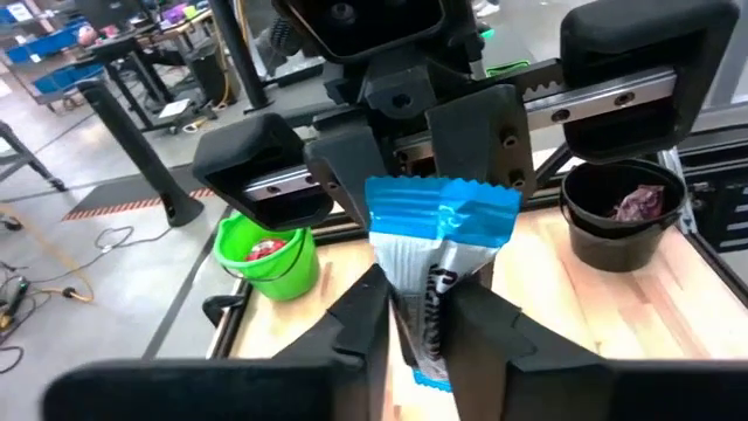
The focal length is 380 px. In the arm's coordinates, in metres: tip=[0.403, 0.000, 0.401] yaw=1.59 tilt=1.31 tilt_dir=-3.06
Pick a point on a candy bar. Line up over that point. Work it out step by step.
Candy bar: pixel (438, 250)
Going straight down, the gripper lands at: (412, 280)
Offset right in the image: about 0.009 m
Offset up in the image: about -0.015 m (measured parallel to the ground, though from here the point appears above the landing spot)
Image right, in the arm's axes = (cos(yaw), sin(yaw)) = (cos(1.59), sin(1.59)) = (-0.019, 1.000)
Image up, in the arm's axes = (-sin(yaw), cos(yaw)) = (-1.000, -0.019)
Move = offset right * image right + offset up * image up = 0.009 * (-0.019, 1.000) + (-0.015) * (-1.000, -0.019) = (0.015, 0.009) m
Target = tip + move = (0.403, 0.000) + (0.015, 0.009) = (0.418, 0.009) m
Length of the move = sqrt(0.015^2 + 0.009^2) = 0.017 m
Lined up already (within 0.02 m)? 0.017 < 0.02, so yes
